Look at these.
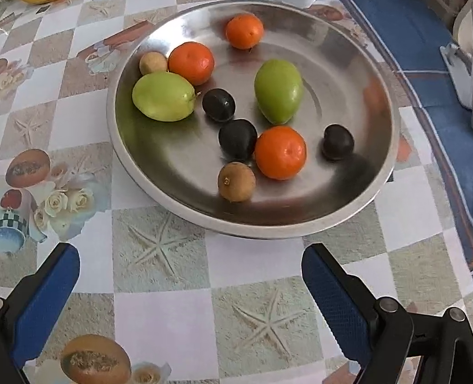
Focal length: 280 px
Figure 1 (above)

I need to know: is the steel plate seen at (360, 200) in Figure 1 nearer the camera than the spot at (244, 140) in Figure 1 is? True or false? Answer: True
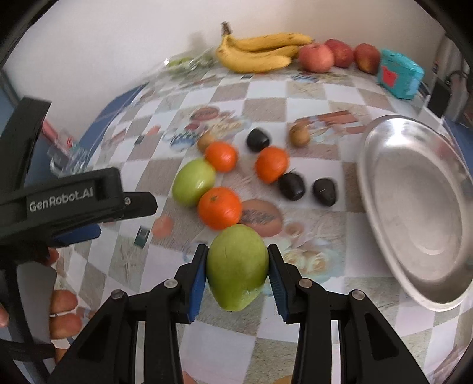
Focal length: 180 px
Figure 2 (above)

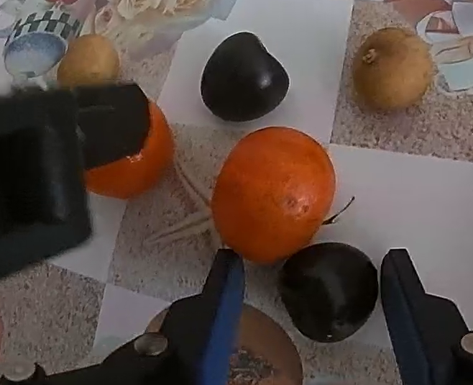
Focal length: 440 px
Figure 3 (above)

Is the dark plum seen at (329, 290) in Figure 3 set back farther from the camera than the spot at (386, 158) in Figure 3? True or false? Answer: False
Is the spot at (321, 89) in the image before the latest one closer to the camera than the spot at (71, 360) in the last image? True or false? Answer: False
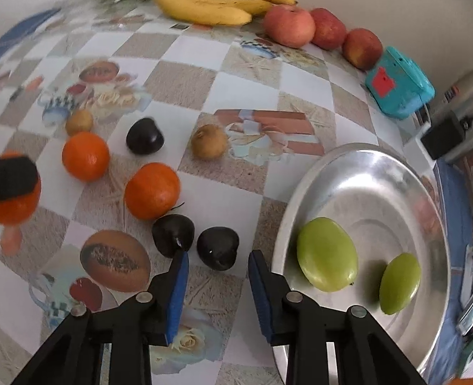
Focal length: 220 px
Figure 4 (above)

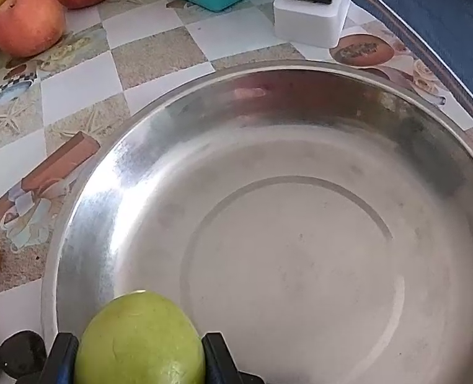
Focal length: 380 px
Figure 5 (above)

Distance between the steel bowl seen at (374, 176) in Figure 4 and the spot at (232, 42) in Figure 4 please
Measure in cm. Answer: Around 22.4cm
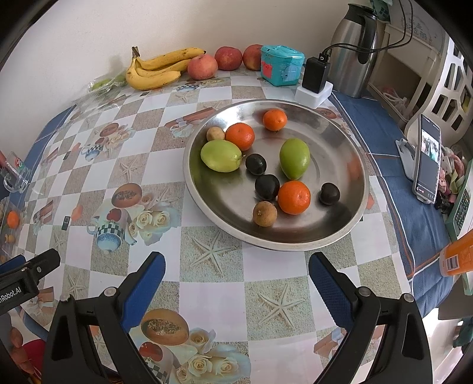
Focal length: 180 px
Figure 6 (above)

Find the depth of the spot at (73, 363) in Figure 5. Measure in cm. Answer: Around 9.2cm
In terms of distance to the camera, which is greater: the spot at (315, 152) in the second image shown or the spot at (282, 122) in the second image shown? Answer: The spot at (282, 122) in the second image shown
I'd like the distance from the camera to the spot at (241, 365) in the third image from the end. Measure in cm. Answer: Around 11.3cm
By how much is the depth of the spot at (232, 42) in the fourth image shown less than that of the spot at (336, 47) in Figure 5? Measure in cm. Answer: 4.0cm
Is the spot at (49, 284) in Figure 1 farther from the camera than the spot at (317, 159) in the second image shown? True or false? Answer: False
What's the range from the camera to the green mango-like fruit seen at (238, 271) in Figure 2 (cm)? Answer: Around 9.2cm
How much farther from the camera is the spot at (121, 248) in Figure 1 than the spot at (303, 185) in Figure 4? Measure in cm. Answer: 4.6cm
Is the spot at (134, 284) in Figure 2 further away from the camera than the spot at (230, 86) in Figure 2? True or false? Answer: False
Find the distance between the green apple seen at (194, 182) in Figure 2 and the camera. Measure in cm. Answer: Around 16.7cm
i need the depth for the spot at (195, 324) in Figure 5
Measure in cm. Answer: Around 17.3cm
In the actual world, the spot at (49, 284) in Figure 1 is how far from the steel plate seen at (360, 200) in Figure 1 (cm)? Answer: Around 16.8cm
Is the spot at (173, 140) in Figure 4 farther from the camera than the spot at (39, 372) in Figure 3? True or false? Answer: True
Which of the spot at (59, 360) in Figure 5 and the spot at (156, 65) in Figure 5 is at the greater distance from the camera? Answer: The spot at (156, 65) in Figure 5
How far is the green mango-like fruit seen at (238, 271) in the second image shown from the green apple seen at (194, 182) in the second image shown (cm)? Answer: Around 10.3cm
